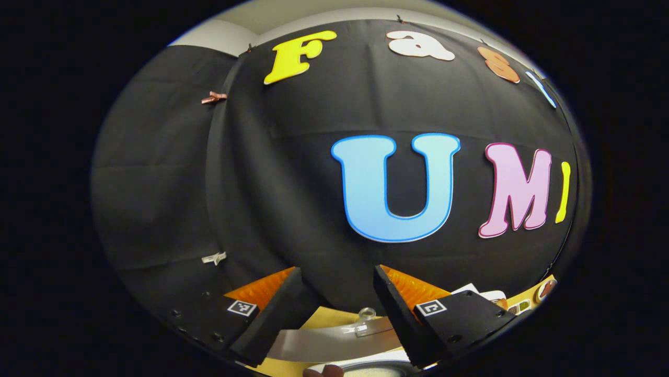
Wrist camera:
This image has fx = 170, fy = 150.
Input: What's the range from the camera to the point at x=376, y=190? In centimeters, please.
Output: 40.7 centimetres, roughly.
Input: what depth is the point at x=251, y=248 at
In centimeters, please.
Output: Depth: 51.4 centimetres.
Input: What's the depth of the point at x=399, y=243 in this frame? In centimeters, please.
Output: Depth: 40.4 centimetres.
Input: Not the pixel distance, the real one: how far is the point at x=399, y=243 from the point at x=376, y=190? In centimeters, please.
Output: Around 17.4 centimetres, point to point.
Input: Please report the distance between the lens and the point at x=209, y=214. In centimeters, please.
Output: I'd estimate 49.8 centimetres.
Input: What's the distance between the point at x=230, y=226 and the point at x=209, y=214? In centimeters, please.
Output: Around 10.5 centimetres.
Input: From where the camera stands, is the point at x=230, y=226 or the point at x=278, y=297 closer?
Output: The point at x=278, y=297 is closer.
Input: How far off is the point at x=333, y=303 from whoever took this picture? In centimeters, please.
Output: Maybe 47.1 centimetres.
